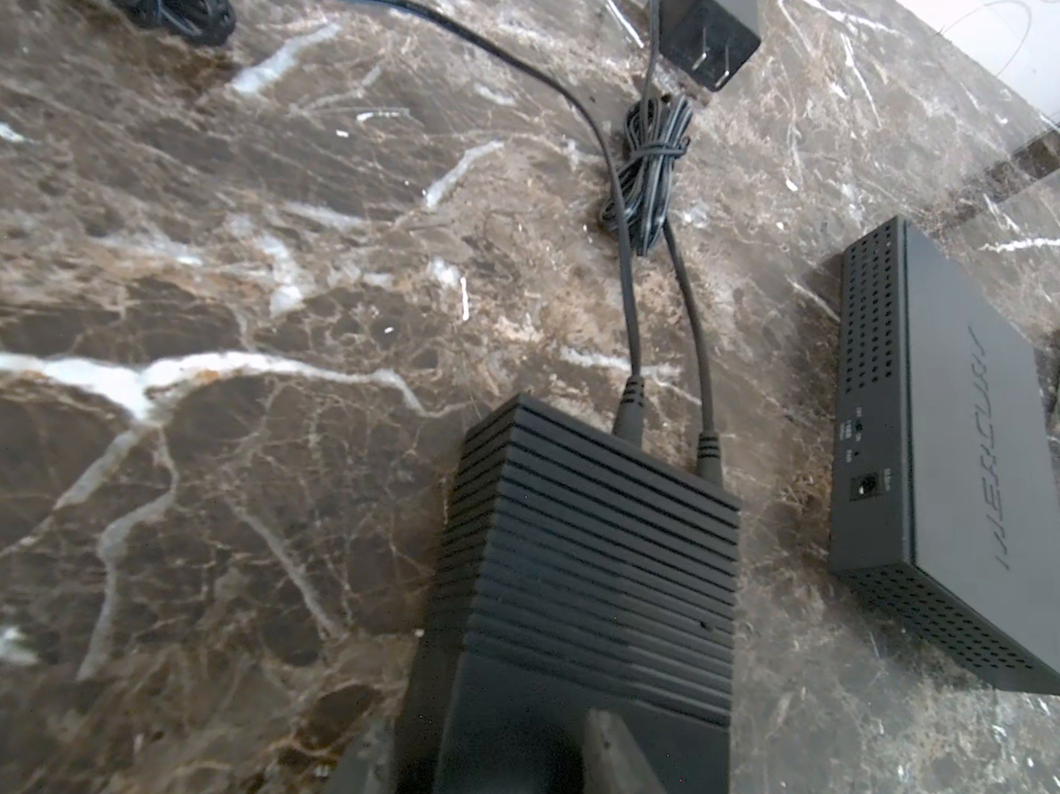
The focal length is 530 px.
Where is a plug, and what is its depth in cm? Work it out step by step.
Pixel: (709, 1)
Edges: (660, 31), (759, 31)
Span in pixels = 759 - 660 = 99 px
True span ≈ 4.0 cm
Depth = focal length * true span / span in pixels = 530 * 4.0 / 99 = 21.4 cm
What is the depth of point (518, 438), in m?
0.107
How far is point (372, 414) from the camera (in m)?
0.127
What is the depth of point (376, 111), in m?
0.154
